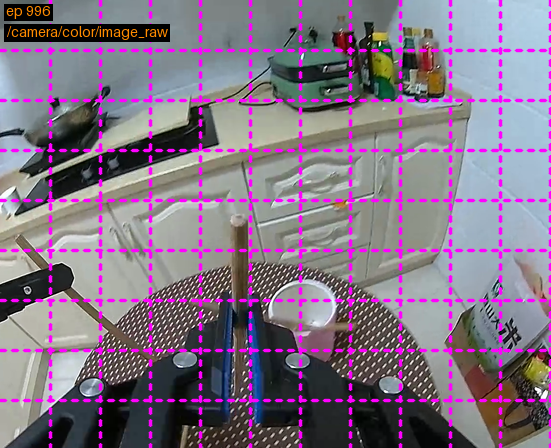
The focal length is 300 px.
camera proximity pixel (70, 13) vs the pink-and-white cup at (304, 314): The pink-and-white cup at (304, 314).
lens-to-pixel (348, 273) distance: 119.4 centimeters.
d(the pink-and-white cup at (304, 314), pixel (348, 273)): 84.2 centimeters.
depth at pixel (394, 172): 92.6 centimeters.
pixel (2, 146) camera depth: 99.7 centimeters.
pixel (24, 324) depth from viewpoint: 96.6 centimeters.
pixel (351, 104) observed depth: 91.4 centimeters.
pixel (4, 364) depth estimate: 79.4 centimeters.
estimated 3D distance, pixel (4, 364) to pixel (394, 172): 174.5 centimeters.
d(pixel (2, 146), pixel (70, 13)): 75.6 centimeters.
